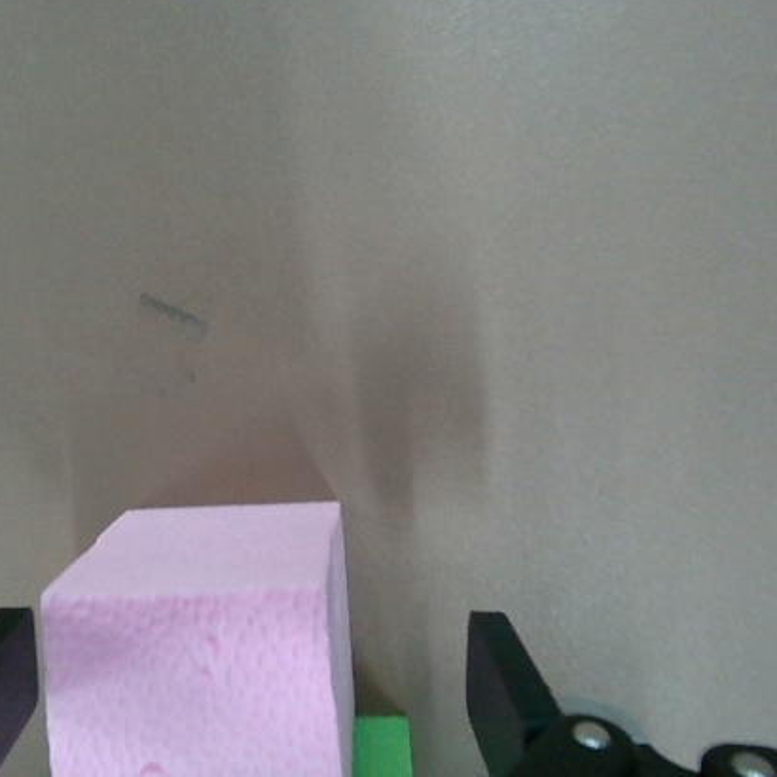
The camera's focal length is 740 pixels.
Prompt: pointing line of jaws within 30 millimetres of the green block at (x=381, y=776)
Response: No

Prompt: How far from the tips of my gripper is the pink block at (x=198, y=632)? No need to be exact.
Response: The pink block at (x=198, y=632) is 0.03 metres away.

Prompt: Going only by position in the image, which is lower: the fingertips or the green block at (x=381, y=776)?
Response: The green block at (x=381, y=776) is lower in the image.

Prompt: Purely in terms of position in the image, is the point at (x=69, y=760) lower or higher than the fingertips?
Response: The point at (x=69, y=760) is lower in the image.

